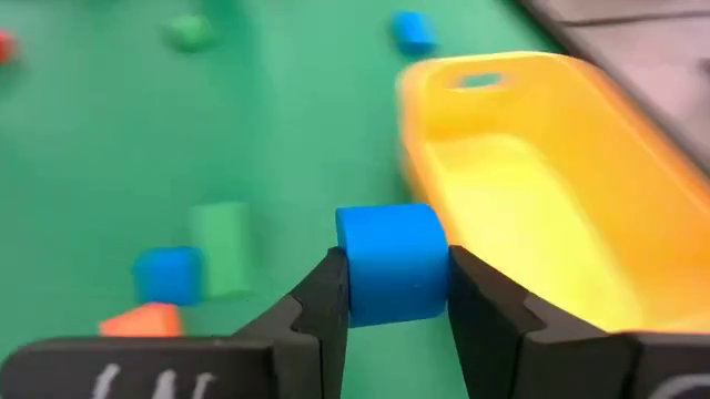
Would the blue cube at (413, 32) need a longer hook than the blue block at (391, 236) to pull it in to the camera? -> Yes
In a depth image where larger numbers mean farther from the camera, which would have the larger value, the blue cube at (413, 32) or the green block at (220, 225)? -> The blue cube
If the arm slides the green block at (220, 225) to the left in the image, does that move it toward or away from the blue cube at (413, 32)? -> Away from
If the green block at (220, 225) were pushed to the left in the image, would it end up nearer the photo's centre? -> No
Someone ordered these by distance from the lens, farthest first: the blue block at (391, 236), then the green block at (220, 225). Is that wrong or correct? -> Wrong
